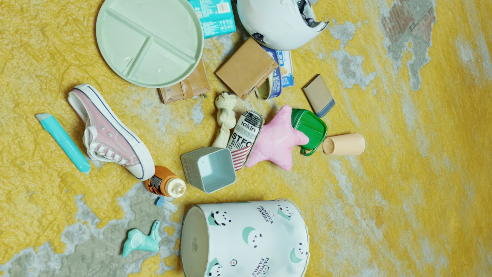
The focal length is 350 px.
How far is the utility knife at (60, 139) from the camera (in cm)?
72.7
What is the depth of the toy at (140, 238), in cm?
82.6
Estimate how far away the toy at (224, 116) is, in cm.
90.8
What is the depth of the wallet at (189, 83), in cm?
85.1
